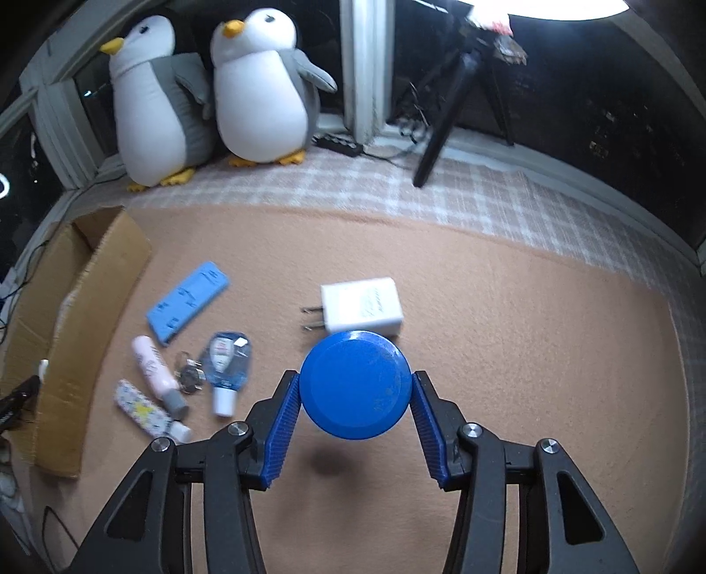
The patterned tube at (x=146, y=411) vs the blue round disc at (x=355, y=385): is the first one farther from the camera? Return a boolean. true
Where along the depth axis is the pink tube at (x=155, y=370), counting from the camera? 14.9 centimetres
What depth would a depth sensor at the camera report for the white charger at (x=363, y=306)? 16.5 centimetres
Of the spot at (x=323, y=519) and the flat blue holder at (x=189, y=301), which sits deeper in the scene? the flat blue holder at (x=189, y=301)
Going by depth from the camera, is the spot at (x=298, y=86) the nearer one relative to the spot at (x=328, y=479)? Return a boolean. false
If I'm looking through this camera, how far away is the spot at (x=445, y=505)? 12.3 centimetres
I want to know how far the small sanitizer bottle at (x=226, y=367) is from the camera. 15.3 centimetres
